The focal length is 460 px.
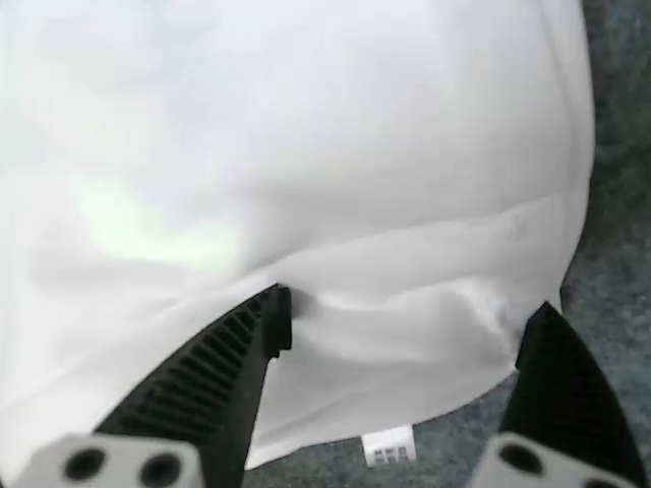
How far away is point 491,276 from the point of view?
0.402 ft

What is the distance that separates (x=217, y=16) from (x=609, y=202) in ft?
0.35

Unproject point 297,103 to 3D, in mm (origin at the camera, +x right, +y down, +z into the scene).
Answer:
(-6, -33, 115)

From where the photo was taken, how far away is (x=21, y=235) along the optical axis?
5.60 inches

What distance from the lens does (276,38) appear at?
4.31 inches

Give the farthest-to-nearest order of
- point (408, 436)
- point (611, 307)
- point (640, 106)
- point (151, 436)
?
point (408, 436)
point (611, 307)
point (640, 106)
point (151, 436)

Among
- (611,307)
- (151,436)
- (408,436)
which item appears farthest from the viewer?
(408,436)

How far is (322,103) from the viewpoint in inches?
4.48

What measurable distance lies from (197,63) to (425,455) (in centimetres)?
14.4

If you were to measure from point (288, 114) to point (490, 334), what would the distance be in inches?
3.17

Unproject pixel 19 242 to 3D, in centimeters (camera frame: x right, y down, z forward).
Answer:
(-9.3, 0.2, 14.3)

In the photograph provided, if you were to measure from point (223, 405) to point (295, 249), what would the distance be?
0.170 ft

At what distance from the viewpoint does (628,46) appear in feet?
0.34

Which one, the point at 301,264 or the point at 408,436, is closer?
the point at 301,264

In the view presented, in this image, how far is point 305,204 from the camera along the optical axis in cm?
12.4

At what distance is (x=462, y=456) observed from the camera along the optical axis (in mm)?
160

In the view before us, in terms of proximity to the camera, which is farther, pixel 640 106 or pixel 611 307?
pixel 611 307

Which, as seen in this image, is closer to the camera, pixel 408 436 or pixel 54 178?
pixel 54 178

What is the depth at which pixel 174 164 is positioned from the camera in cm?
12.7

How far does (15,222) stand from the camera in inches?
5.52

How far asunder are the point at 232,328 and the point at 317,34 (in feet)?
0.24

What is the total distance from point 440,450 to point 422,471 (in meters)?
0.01

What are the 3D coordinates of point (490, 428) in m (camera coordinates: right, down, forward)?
(0.056, 0.062, 0.151)
